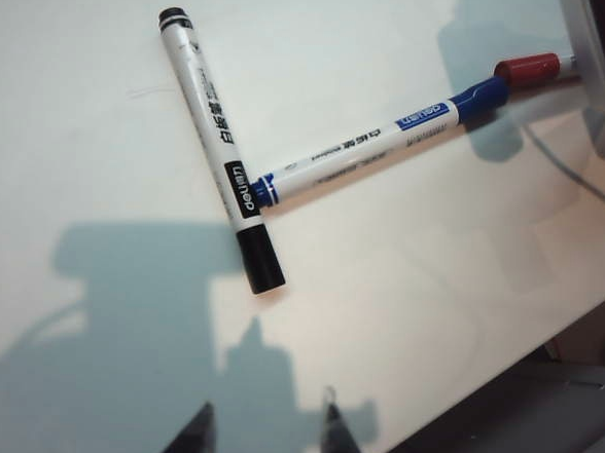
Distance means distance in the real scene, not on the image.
### What distance separates the spot at pixel (55, 426) from the spot at pixel (540, 3)? Tell me briefly.
Best guess: 33.8 cm.

### How far is the spot at pixel (361, 22) away from the spot at pixel (278, 377)? Tell me briefly.
Estimated: 19.3 cm.

### Which object, the spot at pixel (278, 377) or the spot at pixel (540, 3), has more distance to the camera? Answer in a sentence.
The spot at pixel (540, 3) sits farther back.

### Depth reading at the spot at pixel (55, 426)? Answer in a sentence.
That's 21.1 cm.

### depth of the spot at pixel (47, 305)
Answer in a sentence.
I'd say 21.8 cm.

### Looking at this photo, is the spot at pixel (361, 22) farther from the camera than the spot at pixel (87, 366)? Answer yes or no.
yes

